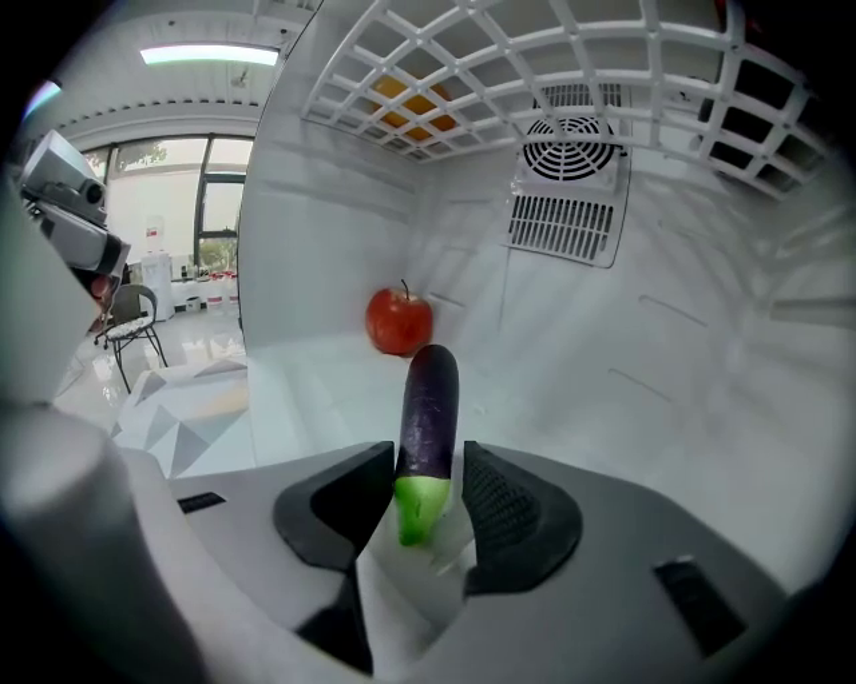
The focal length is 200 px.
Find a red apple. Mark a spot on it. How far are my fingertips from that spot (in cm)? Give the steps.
Where the fingertips would meet: at (416, 436), depth ≈ 10.7 cm
Red apple: at (397, 321), depth ≈ 21.8 cm
Forward = object depth − fingertip depth = 21.8 − 10.7 = 11.1 cm
Right of the fingertips ≈ -2.7 cm
Down from the fingertips ≈ -7.6 cm
Straight-line distance = √(forward² + right² + down²) = √(11.1² + (-2.7)² + (-7.6)²) = 13.7 cm
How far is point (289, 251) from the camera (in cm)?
17.1
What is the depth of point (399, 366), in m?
0.228
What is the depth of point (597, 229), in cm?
11.6
